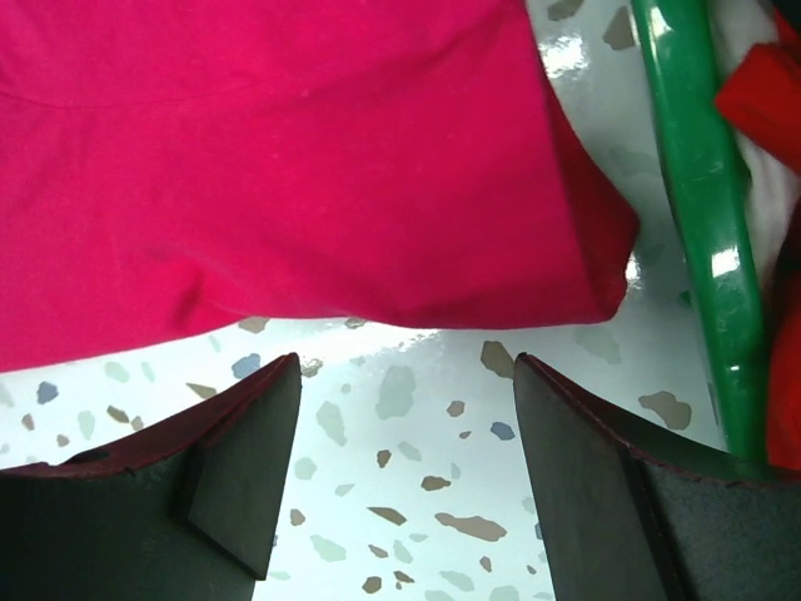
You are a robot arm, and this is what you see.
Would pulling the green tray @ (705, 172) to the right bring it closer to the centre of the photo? no
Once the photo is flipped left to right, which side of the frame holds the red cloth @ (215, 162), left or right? right
